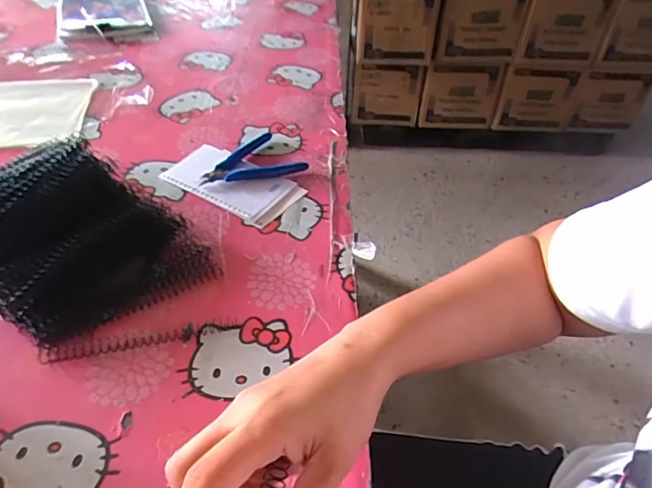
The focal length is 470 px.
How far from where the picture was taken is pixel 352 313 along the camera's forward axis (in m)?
0.415

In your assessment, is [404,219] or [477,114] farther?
[477,114]

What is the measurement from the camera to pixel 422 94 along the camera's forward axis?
6.283 feet

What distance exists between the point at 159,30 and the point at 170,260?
0.602m

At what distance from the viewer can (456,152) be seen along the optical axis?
211.6cm

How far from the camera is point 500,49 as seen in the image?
1755 millimetres

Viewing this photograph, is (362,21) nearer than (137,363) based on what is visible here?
No

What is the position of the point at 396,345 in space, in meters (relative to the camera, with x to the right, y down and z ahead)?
(0.041, 0.059, 0.272)

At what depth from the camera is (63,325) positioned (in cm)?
37.5

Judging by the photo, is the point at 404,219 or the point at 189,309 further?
the point at 404,219

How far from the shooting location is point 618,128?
2158 millimetres

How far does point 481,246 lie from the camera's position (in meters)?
1.795

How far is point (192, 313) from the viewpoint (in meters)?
0.402

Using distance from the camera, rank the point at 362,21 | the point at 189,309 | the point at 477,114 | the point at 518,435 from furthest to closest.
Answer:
1. the point at 477,114
2. the point at 362,21
3. the point at 518,435
4. the point at 189,309

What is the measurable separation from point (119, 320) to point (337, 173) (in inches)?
11.46

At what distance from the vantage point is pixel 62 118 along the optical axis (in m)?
0.612

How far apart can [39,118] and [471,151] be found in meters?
1.858

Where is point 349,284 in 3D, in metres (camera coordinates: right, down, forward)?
(0.022, 0.038, 0.436)

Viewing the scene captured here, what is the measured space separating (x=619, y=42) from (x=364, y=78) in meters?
1.058

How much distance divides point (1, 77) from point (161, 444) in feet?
2.150

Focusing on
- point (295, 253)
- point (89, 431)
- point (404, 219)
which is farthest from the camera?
point (404, 219)

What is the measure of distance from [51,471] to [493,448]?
0.388 m

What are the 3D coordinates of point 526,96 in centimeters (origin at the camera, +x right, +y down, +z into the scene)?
(83.2, -61.4, 194.3)
